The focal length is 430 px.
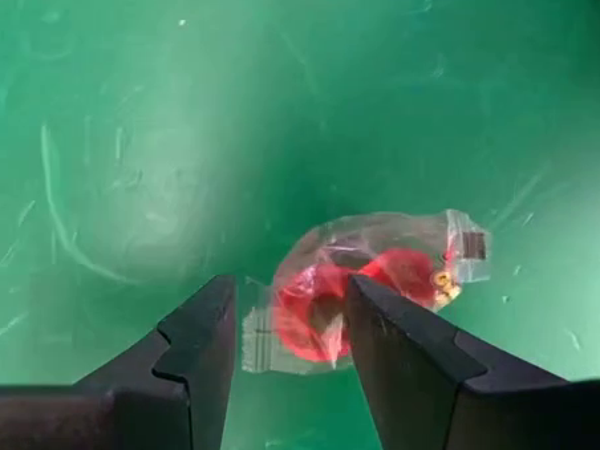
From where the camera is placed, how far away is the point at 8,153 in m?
0.114

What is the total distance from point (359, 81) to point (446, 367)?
0.280 feet

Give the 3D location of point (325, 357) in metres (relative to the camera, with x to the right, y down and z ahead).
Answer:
(0.007, 0.036, 0.120)

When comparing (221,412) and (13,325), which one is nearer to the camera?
(221,412)

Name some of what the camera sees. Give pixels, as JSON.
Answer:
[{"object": "clear wrapper", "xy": [378, 236]}]

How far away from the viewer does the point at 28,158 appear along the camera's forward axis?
11.5cm

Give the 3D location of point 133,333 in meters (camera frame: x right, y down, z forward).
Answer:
(-0.047, 0.031, 0.119)

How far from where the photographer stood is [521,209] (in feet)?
0.427

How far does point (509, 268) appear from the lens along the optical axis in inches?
5.13

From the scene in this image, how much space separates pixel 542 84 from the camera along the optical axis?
0.426 ft

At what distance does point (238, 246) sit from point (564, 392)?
8.9 centimetres

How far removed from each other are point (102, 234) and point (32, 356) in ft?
0.133

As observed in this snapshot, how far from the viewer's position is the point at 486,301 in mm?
130

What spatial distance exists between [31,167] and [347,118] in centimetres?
9.0

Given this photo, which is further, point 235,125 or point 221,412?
point 235,125

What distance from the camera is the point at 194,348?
67 mm

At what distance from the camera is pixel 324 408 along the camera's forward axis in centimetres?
12.6
